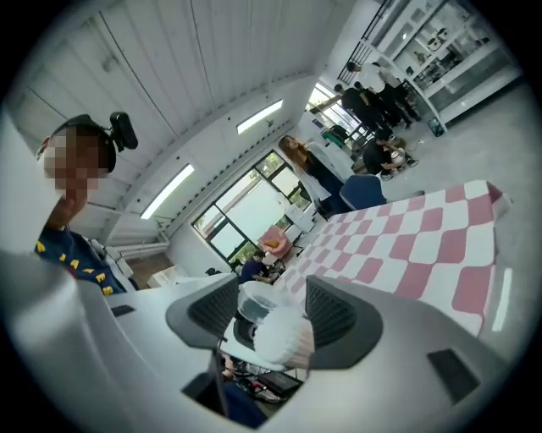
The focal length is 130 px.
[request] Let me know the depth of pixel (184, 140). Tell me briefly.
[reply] Pixel (184, 140) is at a depth of 1.53 m.
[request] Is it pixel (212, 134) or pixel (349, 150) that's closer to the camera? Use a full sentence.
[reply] Of pixel (349, 150) and pixel (212, 134), the one nearer the lens is pixel (212, 134).
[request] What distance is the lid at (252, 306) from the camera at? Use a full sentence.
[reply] The distance from the camera to the lid at (252, 306) is 0.15 m.
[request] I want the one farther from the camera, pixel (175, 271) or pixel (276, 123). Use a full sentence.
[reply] Checking pixel (175, 271) against pixel (276, 123), the farther from the camera turns out to be pixel (276, 123).
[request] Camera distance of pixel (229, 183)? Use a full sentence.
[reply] From the look of it, pixel (229, 183) is 3.68 m from the camera.
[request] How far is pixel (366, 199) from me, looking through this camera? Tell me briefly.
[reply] The camera sees pixel (366, 199) at a depth of 0.89 m.
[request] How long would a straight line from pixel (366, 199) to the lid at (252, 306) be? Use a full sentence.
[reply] The Euclidean distance from pixel (366, 199) to the lid at (252, 306) measures 1.12 m.
